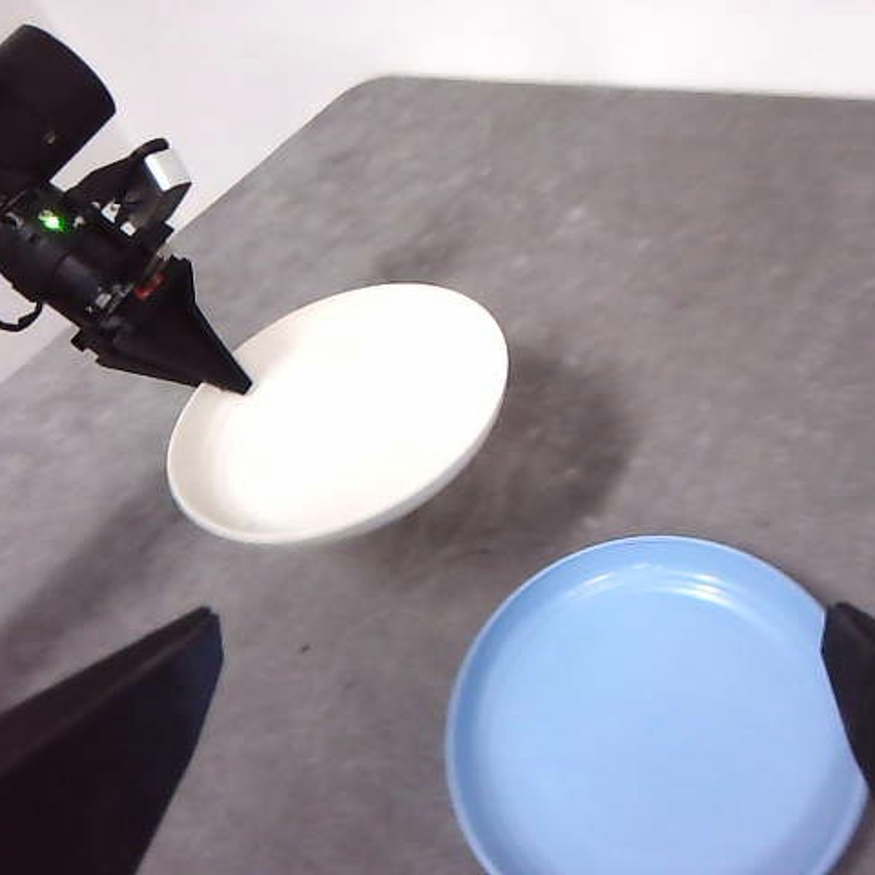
Prompt: The blue plate located at [660, 710] — how much sideways and how much up or down to line up?
Response: right: 6.9 centimetres / down: 20.5 centimetres

Prompt: With respect to the gripper, is the white plate located at [338, 411] located on the left or on the right?
Response: left

Prompt: Is the white plate located at [338, 411] still farther away than 14 centimetres along the line the tool tip is pointing? Yes or no?
Response: yes

